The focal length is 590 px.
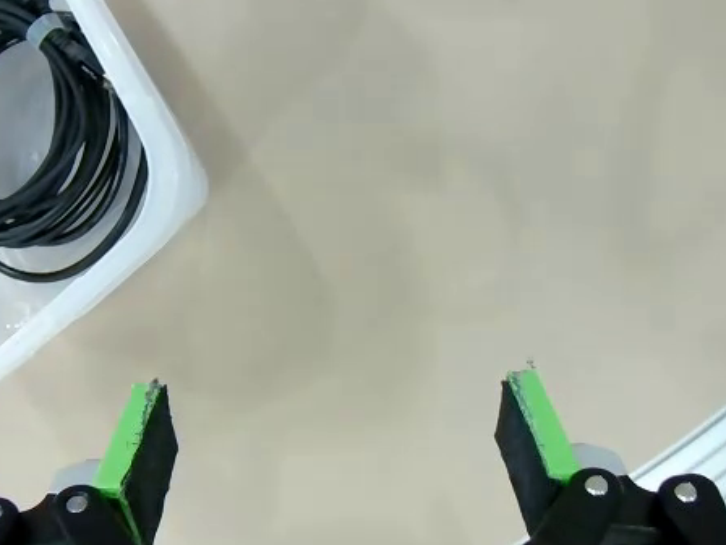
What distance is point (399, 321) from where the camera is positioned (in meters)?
0.335

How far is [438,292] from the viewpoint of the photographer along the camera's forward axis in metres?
0.331

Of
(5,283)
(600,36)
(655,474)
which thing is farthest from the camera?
(655,474)

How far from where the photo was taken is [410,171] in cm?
32.5

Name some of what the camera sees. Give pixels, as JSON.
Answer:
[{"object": "clear plastic bin", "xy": [169, 171]}]

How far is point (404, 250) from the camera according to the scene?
0.330 metres

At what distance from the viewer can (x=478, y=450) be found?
34.0 centimetres

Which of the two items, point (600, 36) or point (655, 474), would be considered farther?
point (655, 474)

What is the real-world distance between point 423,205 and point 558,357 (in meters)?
0.120

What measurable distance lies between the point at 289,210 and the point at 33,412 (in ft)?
0.759

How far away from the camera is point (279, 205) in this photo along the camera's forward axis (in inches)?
13.04

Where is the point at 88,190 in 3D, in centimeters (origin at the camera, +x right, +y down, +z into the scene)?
(-15.1, -4.4, 29.8)

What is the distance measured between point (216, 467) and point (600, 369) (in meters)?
0.244

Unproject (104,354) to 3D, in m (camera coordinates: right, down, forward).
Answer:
(-0.164, 0.054, 0.348)

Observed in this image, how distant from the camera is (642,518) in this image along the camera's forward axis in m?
0.093

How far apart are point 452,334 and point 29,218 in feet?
0.822

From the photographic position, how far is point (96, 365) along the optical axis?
1.146 feet

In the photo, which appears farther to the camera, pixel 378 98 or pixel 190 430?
pixel 190 430
